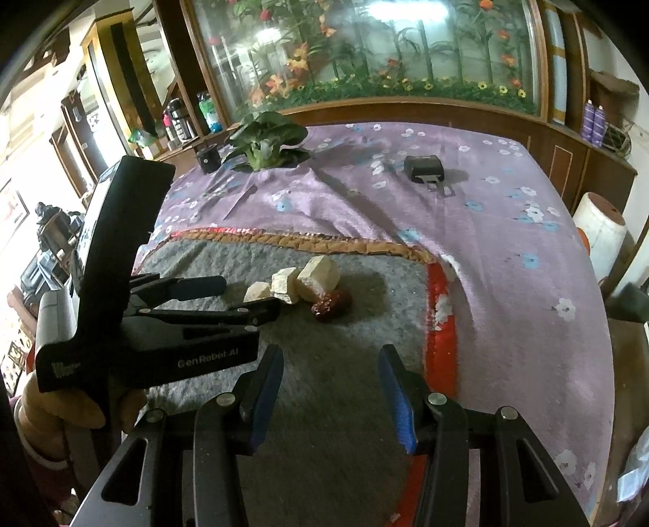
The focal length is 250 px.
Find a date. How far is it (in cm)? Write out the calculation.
Position in the image: (331, 304)
Endpoints: (314, 315), (351, 296)
Apparent size = √((351 − 314)² + (315 − 296)²) = 42 px
Physical size ≈ 3.0 cm
Depth = focal length × physical size ÷ apparent size = 250 × 3.0 ÷ 42 = 17.9 cm
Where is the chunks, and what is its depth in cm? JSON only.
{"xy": [300, 283], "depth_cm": 18.5}
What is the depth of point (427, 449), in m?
0.062
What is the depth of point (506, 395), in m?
0.118
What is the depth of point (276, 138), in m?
0.346
